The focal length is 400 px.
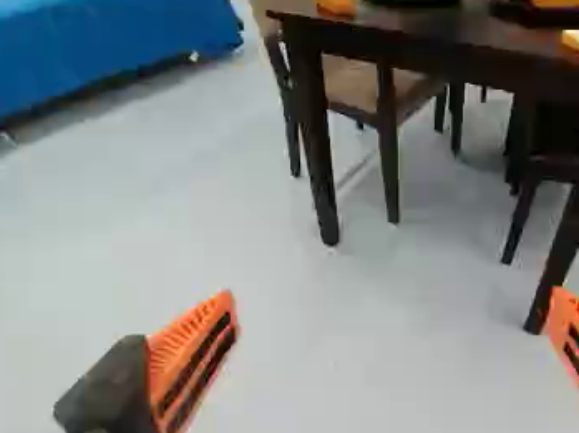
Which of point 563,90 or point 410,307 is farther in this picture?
point 410,307

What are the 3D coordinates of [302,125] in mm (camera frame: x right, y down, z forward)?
(39, -239, 1059)

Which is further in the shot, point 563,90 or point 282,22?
point 282,22

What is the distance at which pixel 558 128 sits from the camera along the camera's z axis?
92.6 centimetres

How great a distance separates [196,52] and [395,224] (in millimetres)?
1864

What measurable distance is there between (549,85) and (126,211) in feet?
4.92

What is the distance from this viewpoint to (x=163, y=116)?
224.9cm

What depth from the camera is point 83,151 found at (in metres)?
2.08

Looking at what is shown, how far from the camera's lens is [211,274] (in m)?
1.33

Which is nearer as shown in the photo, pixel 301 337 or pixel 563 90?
pixel 563 90

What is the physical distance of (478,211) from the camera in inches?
50.75

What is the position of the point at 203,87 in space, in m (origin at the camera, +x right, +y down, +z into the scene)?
(-0.472, -0.752, 2.494)

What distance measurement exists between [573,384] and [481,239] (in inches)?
20.01

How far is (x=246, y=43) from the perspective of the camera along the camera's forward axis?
3.02 m

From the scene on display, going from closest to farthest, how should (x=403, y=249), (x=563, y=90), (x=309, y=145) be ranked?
1. (x=563, y=90)
2. (x=309, y=145)
3. (x=403, y=249)

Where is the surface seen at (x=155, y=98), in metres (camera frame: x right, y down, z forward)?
(-0.709, -0.653, 2.443)

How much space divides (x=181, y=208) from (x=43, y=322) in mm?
535

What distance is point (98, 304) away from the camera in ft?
4.39

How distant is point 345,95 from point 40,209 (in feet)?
4.17

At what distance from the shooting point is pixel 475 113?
70.29 inches

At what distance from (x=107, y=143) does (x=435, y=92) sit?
156.6 centimetres

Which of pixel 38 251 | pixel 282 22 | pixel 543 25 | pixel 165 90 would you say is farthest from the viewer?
pixel 165 90

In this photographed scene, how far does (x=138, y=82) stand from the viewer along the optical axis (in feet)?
8.75
